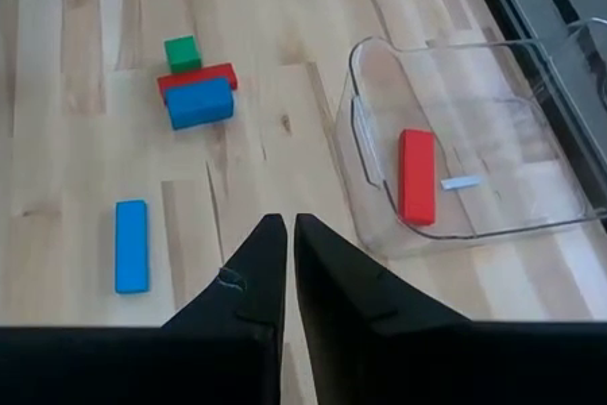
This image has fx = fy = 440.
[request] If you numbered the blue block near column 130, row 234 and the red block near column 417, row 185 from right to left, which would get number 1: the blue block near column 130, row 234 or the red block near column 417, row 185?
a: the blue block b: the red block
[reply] b: the red block
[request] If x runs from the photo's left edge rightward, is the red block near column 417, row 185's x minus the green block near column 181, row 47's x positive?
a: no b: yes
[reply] b: yes
